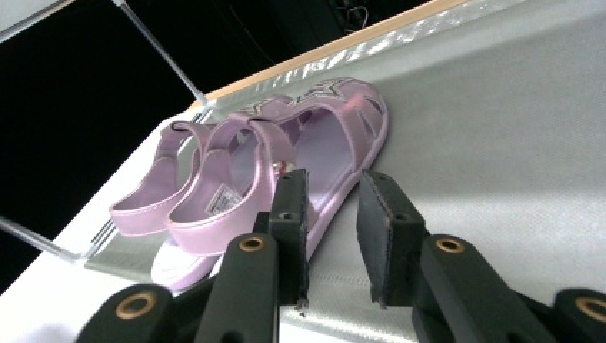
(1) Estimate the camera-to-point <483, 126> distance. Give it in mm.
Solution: roughly 163 millimetres
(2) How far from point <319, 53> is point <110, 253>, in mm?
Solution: roughly 306 millimetres
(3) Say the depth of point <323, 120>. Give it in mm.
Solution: roughly 240 millimetres
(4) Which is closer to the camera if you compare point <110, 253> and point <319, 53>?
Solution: point <110, 253>
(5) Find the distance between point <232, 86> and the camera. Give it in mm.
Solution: roughly 472 millimetres
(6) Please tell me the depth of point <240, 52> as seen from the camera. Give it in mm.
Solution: roughly 1529 millimetres
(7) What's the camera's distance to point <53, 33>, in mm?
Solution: roughly 917 millimetres
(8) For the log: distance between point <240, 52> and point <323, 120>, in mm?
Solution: roughly 1437 millimetres
